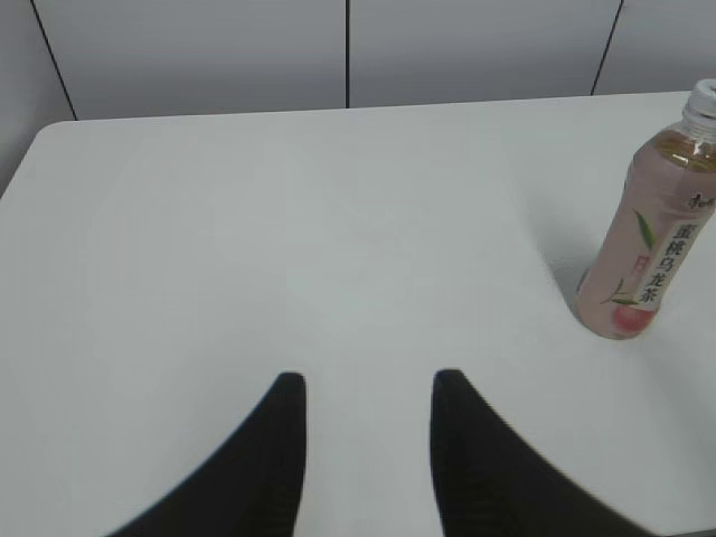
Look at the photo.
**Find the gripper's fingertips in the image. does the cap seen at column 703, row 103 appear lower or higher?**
higher

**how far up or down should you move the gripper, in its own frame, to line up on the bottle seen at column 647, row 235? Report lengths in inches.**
2.2 in down

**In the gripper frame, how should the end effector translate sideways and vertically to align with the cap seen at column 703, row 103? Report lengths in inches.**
8.3 in to the right / 1.4 in up

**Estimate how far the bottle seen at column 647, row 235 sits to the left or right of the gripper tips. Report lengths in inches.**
8.0 in to the right

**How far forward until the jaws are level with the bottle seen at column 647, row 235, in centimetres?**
27.6 cm

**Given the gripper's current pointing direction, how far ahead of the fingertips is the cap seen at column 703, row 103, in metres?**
0.259 m

